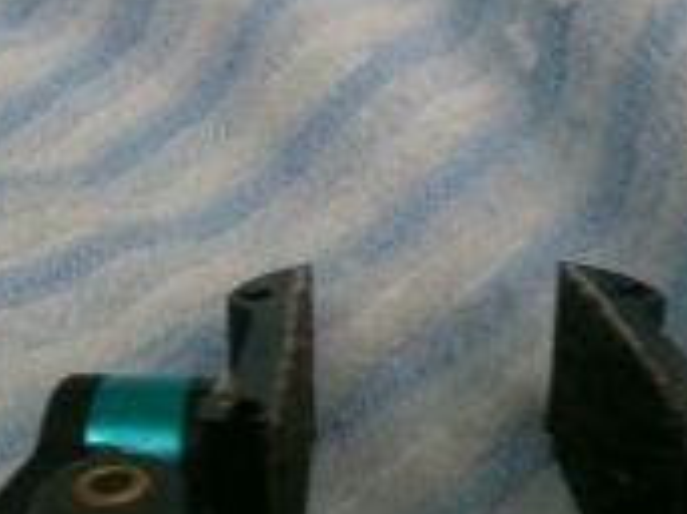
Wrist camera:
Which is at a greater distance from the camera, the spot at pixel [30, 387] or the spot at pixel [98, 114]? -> The spot at pixel [98, 114] lies farther out.
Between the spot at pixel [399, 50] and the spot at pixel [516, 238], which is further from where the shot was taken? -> The spot at pixel [399, 50] sits farther back.
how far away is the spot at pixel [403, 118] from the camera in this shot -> Maybe 0.138 m.
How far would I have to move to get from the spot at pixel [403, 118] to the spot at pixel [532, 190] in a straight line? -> Around 0.023 m.
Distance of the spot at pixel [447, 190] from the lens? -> Its depth is about 0.132 m.
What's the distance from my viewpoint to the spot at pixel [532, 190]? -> Roughly 0.133 m from the viewpoint.
